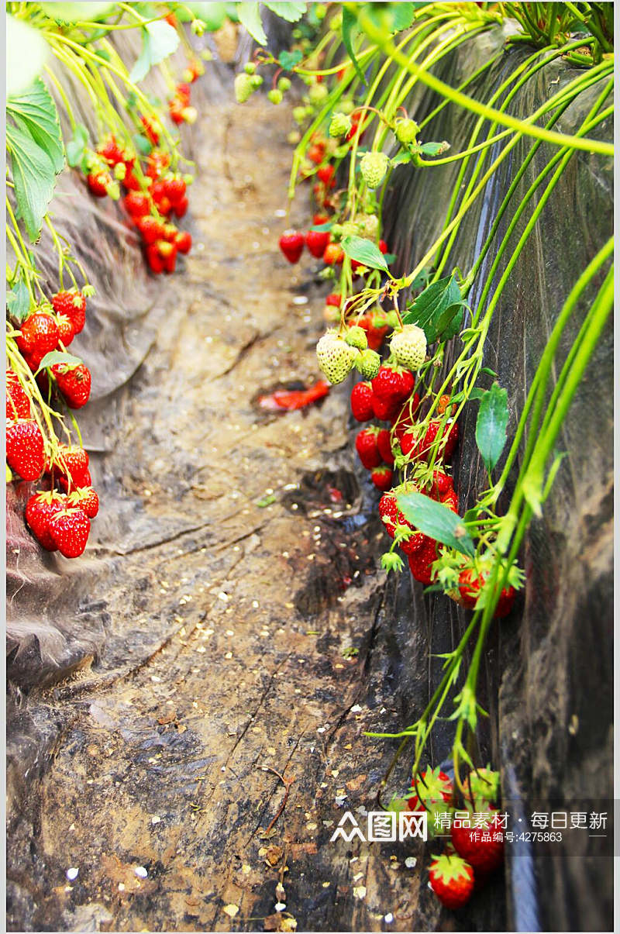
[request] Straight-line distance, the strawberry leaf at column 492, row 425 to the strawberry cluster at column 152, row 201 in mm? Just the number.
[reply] 819
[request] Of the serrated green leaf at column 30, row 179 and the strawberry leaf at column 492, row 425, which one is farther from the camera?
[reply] serrated green leaf
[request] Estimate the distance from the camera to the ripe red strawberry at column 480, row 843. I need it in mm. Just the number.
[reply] 678
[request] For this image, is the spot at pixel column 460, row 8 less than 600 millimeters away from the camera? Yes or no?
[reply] no
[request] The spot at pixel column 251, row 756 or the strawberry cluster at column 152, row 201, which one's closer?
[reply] spot at pixel column 251, row 756
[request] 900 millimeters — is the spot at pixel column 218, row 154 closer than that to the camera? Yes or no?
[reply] no
